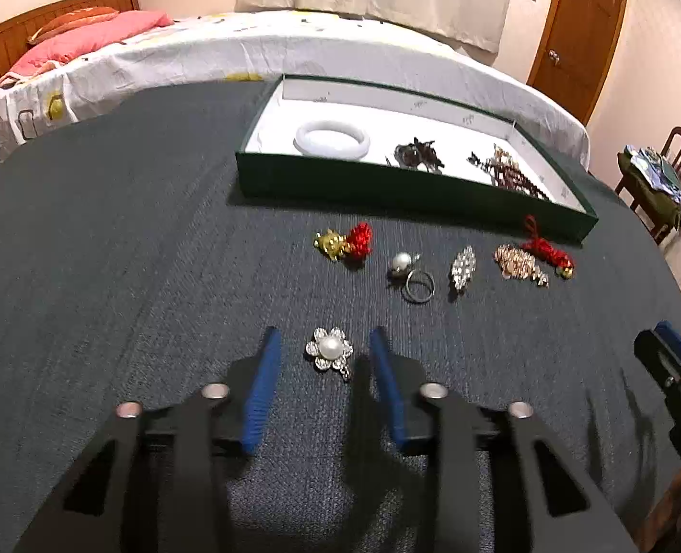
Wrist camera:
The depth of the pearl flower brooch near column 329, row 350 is 5.1 inches.
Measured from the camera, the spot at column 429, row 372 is 5.3 inches away.
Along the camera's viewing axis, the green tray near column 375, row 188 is 7.4 inches out.
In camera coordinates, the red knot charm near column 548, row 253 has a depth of 7.7 inches.
